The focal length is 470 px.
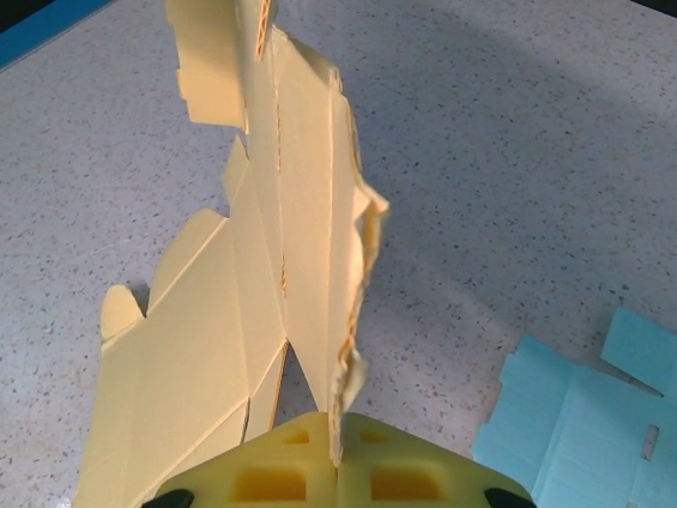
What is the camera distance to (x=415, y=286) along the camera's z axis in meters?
0.324

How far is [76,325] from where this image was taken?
343mm

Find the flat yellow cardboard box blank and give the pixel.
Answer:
[292,211]

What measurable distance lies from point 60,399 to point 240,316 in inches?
6.99

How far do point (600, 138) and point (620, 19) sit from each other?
5.60 inches

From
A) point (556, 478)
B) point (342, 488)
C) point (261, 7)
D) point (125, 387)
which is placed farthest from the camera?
point (125, 387)

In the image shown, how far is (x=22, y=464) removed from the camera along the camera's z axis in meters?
0.297

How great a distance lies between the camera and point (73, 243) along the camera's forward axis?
381 mm

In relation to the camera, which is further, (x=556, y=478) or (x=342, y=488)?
(x=556, y=478)

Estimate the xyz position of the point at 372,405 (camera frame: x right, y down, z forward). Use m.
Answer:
(0.021, 0.094, 0.289)

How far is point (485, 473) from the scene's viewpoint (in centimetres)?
6.6

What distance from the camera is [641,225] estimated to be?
1.064ft

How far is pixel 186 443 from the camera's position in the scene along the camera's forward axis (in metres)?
0.221

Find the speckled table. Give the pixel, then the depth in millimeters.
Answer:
(520, 151), 368 millimeters

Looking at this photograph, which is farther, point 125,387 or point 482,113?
point 482,113

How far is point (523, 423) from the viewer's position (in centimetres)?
26.7

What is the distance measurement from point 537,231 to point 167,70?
0.386m

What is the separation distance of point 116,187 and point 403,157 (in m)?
0.248

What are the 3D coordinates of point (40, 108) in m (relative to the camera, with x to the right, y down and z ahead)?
(-0.305, -0.149, 0.472)
